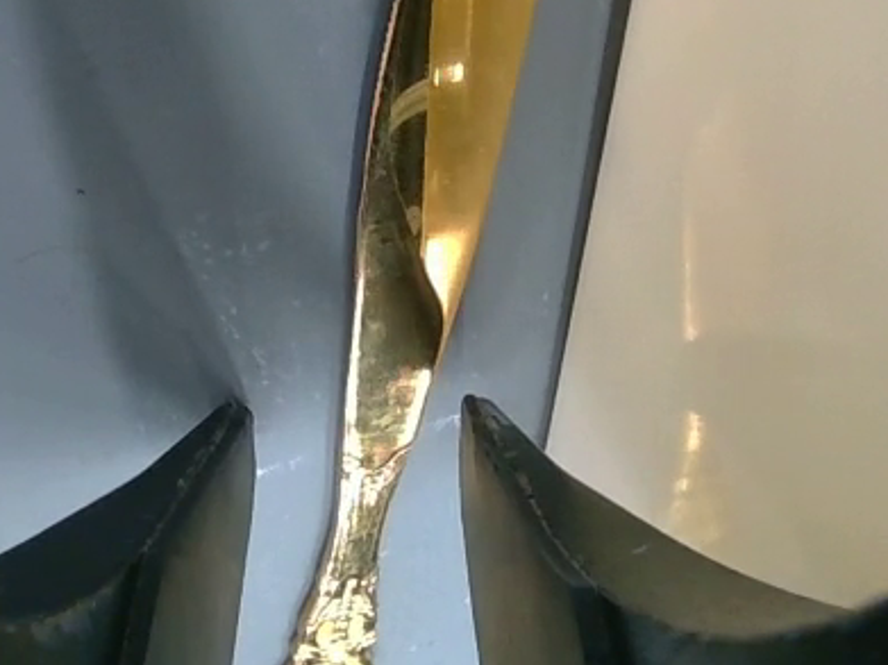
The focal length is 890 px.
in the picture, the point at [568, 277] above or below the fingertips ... above
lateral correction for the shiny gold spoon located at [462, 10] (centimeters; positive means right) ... +1.3
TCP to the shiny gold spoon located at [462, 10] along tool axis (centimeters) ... 1.5
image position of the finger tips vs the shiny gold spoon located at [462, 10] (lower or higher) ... lower
